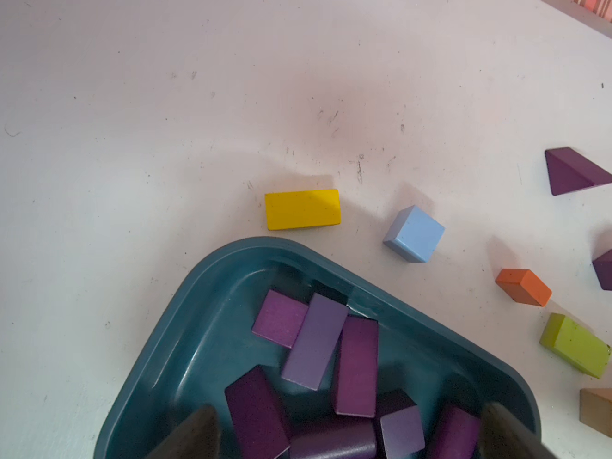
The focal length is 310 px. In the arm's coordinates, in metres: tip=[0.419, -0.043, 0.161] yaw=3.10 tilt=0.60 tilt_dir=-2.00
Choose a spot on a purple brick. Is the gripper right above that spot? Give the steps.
Purple brick: at (311, 352)
Going straight down, the gripper lands at: (304, 340)
Offset right in the picture ≈ 0.005 m
Offset up in the picture ≈ -0.008 m
Picture right, in the arm's axes = (cos(yaw), sin(yaw)) = (cos(3.10), sin(3.10)) = (-0.999, 0.042)
Picture up, in the arm's axes = (-sin(yaw), cos(yaw)) = (-0.042, -0.999)
Move = offset right × picture right + offset up × picture up = 0.005 × (-0.999, 0.042) + (-0.008) × (-0.042, -0.999) = (-0.005, 0.008) m
New position = tip + move = (0.419, -0.043) + (-0.005, 0.008) = (0.414, -0.035) m
Distance to move = √((-0.005)² + 0.008²) = 0.009 m
Lined up (within 0.02 m)? 0.009 < 0.02, so yes
